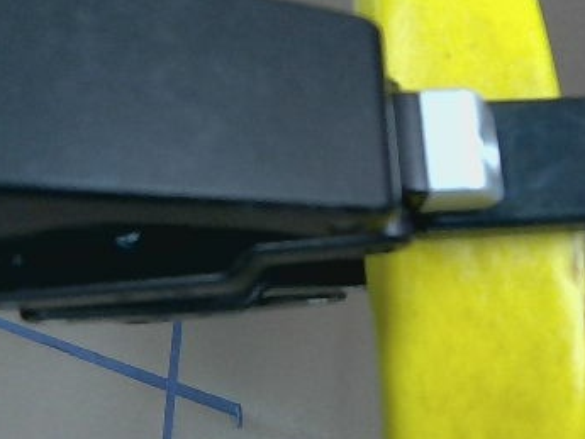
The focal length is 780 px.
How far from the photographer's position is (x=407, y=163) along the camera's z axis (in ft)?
0.350

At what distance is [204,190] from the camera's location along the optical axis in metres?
0.090

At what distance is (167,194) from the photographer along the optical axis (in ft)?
0.291

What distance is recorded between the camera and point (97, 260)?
0.382 feet

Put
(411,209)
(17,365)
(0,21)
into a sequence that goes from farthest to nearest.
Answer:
(17,365) > (411,209) > (0,21)

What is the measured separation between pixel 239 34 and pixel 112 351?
23.82 inches

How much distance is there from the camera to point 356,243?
111 mm

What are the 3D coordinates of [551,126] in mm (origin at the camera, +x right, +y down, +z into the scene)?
(41, -15, 119)

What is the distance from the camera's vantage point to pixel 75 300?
12.6 centimetres

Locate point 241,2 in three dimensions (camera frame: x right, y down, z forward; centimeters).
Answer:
(-0.6, -2.7, 9.8)

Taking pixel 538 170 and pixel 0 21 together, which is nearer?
pixel 0 21

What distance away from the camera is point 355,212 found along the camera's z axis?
10.0 centimetres

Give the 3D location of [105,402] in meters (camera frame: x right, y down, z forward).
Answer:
(-0.154, 0.151, 0.675)

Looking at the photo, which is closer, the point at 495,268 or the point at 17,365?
the point at 495,268

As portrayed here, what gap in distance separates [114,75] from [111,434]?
628 millimetres

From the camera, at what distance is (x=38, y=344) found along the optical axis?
73.8 cm

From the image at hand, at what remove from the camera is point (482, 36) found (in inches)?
5.16

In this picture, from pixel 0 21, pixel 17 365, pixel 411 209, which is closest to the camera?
pixel 0 21

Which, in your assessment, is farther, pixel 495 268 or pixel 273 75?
pixel 495 268

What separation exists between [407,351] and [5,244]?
6.2cm

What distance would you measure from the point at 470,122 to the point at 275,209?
3.5 centimetres

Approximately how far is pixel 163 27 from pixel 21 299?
0.052 metres

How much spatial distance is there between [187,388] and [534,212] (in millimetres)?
526
